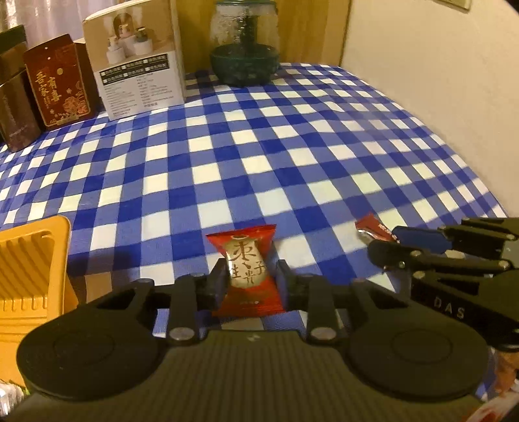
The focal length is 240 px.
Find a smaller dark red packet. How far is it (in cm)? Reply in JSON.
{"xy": [253, 296], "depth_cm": 14.3}
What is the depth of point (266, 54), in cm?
36.0
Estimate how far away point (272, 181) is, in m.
0.241
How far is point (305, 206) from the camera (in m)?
0.222
